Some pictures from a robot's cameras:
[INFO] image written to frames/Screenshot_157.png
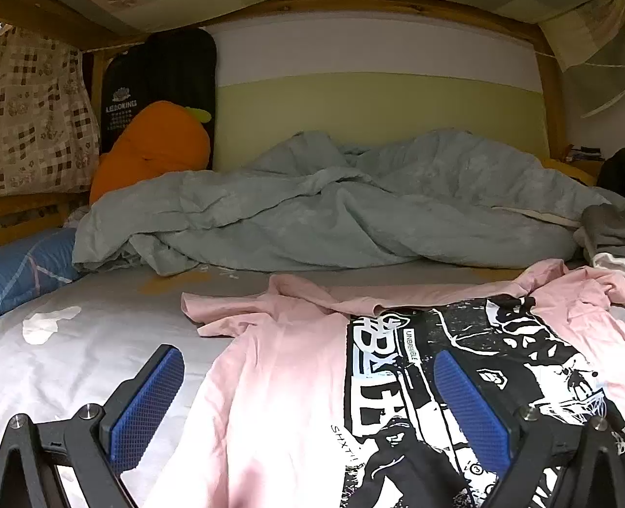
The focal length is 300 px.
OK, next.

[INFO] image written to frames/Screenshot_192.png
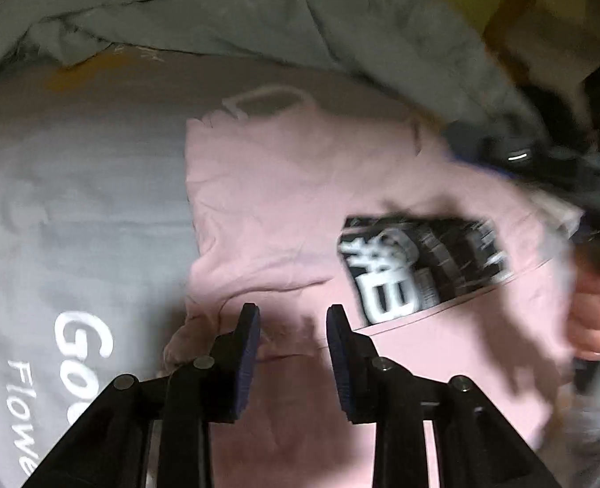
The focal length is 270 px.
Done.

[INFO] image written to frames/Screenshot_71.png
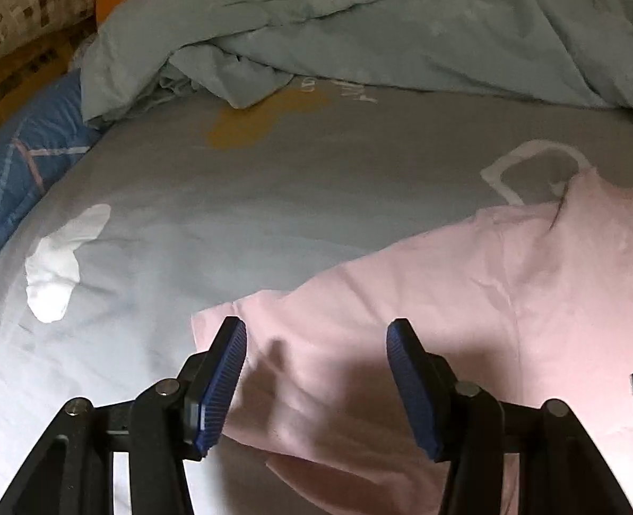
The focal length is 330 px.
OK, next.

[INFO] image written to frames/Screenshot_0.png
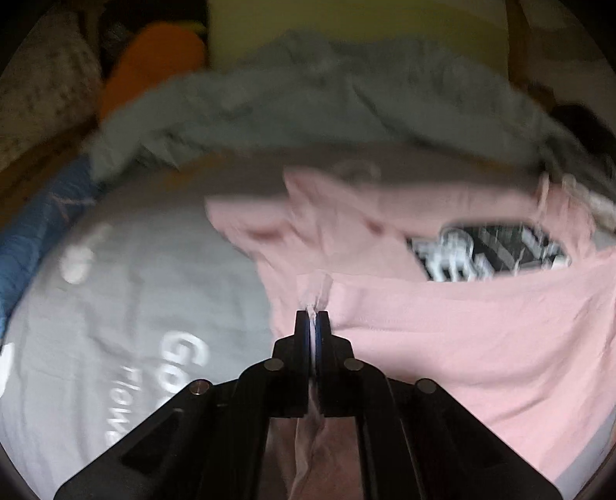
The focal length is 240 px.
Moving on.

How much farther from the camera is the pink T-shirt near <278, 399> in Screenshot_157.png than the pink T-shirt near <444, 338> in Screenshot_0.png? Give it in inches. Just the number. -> 3
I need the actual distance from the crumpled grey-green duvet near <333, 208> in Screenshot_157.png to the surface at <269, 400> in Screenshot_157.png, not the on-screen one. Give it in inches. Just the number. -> 16
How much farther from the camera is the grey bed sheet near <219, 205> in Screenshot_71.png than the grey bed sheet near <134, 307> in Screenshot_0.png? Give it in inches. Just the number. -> 3
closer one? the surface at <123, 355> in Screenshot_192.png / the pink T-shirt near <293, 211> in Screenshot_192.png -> surface at <123, 355> in Screenshot_192.png
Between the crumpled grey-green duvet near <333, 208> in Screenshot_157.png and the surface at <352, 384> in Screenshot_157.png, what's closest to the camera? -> surface at <352, 384> in Screenshot_157.png
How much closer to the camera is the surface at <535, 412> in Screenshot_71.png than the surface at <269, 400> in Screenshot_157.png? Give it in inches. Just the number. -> 5
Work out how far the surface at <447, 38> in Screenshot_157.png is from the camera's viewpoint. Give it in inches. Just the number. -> 35
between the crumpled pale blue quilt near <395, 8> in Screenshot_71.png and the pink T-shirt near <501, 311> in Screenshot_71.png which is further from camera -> crumpled pale blue quilt
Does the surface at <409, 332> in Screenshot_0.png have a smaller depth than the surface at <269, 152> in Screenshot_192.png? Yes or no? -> yes
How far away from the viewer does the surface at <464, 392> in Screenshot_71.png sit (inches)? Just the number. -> 3
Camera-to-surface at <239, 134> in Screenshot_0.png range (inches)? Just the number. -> 18
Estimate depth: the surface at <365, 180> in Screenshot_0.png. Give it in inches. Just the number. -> 12
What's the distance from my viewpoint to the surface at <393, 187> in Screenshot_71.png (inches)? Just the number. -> 9
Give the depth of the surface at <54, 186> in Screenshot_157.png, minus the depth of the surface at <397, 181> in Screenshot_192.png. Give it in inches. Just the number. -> 15
